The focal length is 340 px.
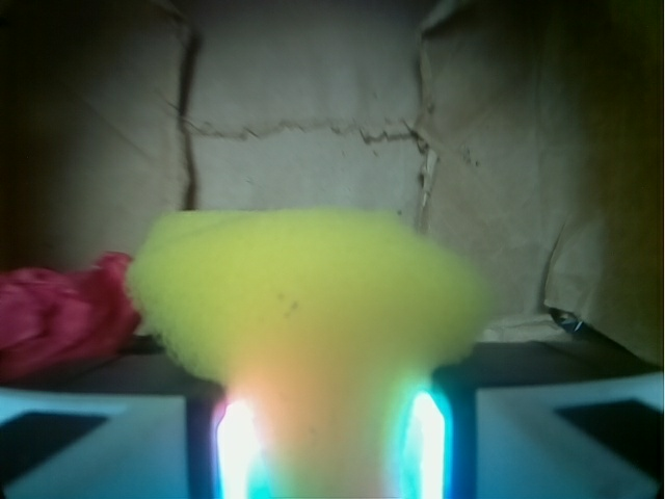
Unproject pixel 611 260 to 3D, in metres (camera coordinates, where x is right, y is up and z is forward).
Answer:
(0.117, -0.003, 0.127)

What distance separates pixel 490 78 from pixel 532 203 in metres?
0.058

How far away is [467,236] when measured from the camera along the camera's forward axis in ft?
0.504

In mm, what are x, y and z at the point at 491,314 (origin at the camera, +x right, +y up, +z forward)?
(80, -28, 154)

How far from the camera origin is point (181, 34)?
0.141m

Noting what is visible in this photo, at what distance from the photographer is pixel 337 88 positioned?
0.151m

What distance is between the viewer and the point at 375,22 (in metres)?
0.147

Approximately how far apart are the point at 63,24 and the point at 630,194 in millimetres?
251

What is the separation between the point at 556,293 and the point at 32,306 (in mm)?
190

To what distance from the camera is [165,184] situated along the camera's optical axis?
149mm

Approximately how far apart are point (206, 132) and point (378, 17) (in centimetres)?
9.2

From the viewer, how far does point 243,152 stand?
0.152 meters

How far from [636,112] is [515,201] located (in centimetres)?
5.6

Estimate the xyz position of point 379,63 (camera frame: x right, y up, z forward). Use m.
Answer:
(0.028, 0.084, 0.149)

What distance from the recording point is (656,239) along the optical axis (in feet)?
0.352

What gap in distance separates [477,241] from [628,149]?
6.7 centimetres

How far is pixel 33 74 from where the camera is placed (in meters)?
0.145

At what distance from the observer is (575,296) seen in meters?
0.135
